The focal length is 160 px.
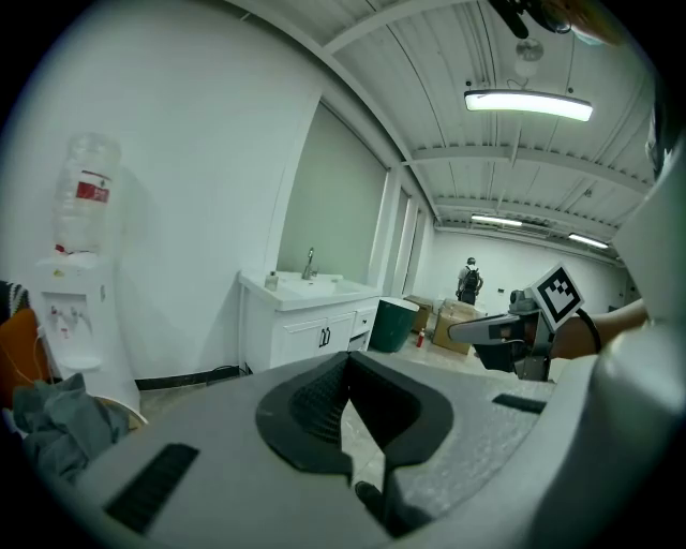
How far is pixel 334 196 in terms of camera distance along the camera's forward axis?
161.1 centimetres

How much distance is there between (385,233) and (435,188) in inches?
80.31

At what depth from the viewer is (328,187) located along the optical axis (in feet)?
4.967

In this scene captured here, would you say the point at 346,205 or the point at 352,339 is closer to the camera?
the point at 352,339

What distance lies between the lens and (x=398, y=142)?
180.3 cm

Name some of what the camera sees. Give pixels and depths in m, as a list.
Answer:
- bottle (272, 282): 0.823 m

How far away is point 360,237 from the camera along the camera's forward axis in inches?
83.93

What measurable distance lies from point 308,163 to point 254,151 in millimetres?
555

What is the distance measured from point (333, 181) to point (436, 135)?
169.4 cm

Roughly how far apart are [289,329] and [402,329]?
1466 mm

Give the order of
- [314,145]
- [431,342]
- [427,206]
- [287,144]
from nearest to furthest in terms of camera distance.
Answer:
1. [287,144]
2. [314,145]
3. [431,342]
4. [427,206]

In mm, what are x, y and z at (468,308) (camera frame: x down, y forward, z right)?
(583, 2308, 2104)

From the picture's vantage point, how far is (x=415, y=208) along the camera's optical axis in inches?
122.60

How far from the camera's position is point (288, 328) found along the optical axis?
0.719 m

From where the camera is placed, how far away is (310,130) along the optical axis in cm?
118.1

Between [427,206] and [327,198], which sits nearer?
[327,198]

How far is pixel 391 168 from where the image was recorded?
91.03 inches

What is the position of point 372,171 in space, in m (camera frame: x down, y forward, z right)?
(-1.450, 2.038, 0.398)
